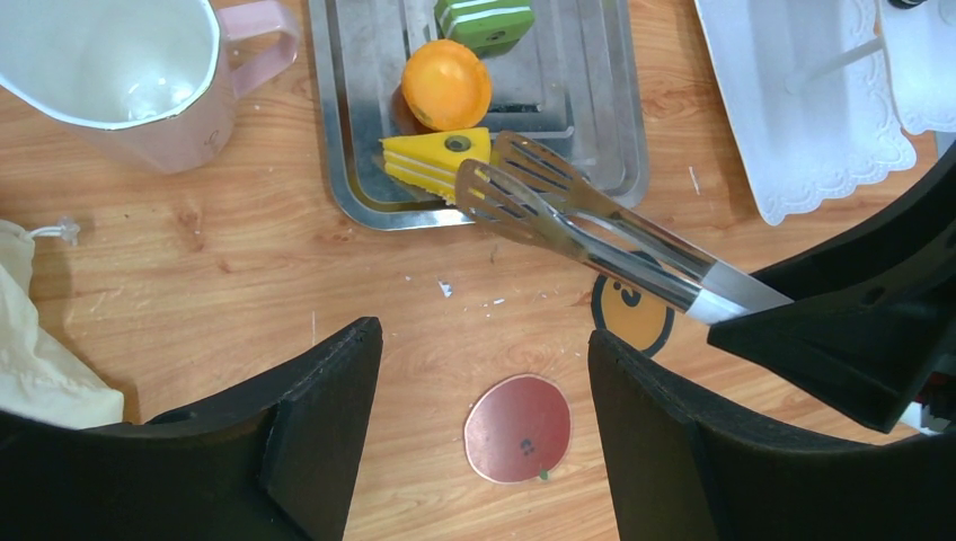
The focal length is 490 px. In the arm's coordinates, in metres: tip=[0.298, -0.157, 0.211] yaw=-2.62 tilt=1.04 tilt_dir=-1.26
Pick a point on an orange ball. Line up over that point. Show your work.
Orange ball: at (446, 82)
Spot straight below the gripper: (387, 335)
Offset right in the image ~ 0.025 m
Offset up in the image ~ 0.169 m
Image right, in the arm's axes = (cos(yaw), sin(yaw)) = (cos(-2.62), sin(-2.62)) = (-0.867, -0.498)
Image up, in the arm's axes = (-sin(yaw), cos(yaw)) = (0.498, -0.867)
Move = offset right * image right + offset up * image up = 0.025 * (-0.867, -0.498) + 0.169 * (0.498, -0.867) = (0.062, -0.159) m
New position = tip + move = (0.298, -0.157) + (0.062, -0.159) = (0.360, -0.316) m
Distance to move = sqrt(0.062**2 + (-0.159)**2) = 0.171 m
Lined up to begin with (within 0.02 m)? 0.171 >= 0.02, so no
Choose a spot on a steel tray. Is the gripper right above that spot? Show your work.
Steel tray: at (585, 102)
Spot straight below the gripper: (387, 335)
Offset right in the image ~ 0.152 m
Offset up in the image ~ 0.195 m
Image right, in the arm's axes = (cos(yaw), sin(yaw)) = (cos(-2.62), sin(-2.62)) = (-0.867, -0.498)
Image up, in the arm's axes = (-sin(yaw), cos(yaw)) = (0.498, -0.867)
Move = offset right * image right + offset up * image up = 0.152 * (-0.867, -0.498) + 0.195 * (0.498, -0.867) = (-0.035, -0.245) m
New position = tip + move = (0.298, -0.157) + (-0.035, -0.245) = (0.263, -0.402) m
Distance to move = sqrt((-0.035)**2 + (-0.245)**2) = 0.247 m
Lined up (within 0.02 m)? 0.247 >= 0.02, so no
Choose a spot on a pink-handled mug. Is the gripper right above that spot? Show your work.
Pink-handled mug: at (123, 79)
Spot straight below the gripper: (387, 335)
Offset right in the image ~ -0.161 m
Offset up in the image ~ 0.141 m
Image right, in the arm's axes = (cos(yaw), sin(yaw)) = (cos(-2.62), sin(-2.62)) = (-0.867, -0.498)
Image up, in the arm's axes = (-sin(yaw), cos(yaw)) = (0.498, -0.867)
Move = offset right * image right + offset up * image up = -0.161 * (-0.867, -0.498) + 0.141 * (0.498, -0.867) = (0.210, -0.042) m
New position = tip + move = (0.298, -0.157) + (0.210, -0.042) = (0.508, -0.199) m
Distance to move = sqrt(0.210**2 + (-0.042)**2) = 0.214 m
Lined up (within 0.02 m)? 0.214 >= 0.02, so no
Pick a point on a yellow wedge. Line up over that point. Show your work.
Yellow wedge: at (434, 158)
Spot straight below the gripper: (387, 335)
Offset right in the image ~ 0.018 m
Offset up in the image ~ 0.113 m
Image right, in the arm's axes = (cos(yaw), sin(yaw)) = (cos(-2.62), sin(-2.62)) = (-0.867, -0.498)
Image up, in the arm's axes = (-sin(yaw), cos(yaw)) = (0.498, -0.867)
Move = offset right * image right + offset up * image up = 0.018 * (-0.867, -0.498) + 0.113 * (0.498, -0.867) = (0.041, -0.107) m
New position = tip + move = (0.298, -0.157) + (0.041, -0.107) = (0.339, -0.264) m
Distance to move = sqrt(0.041**2 + (-0.107)**2) = 0.115 m
Lined up to begin with (within 0.02 m)? 0.115 >= 0.02, so no
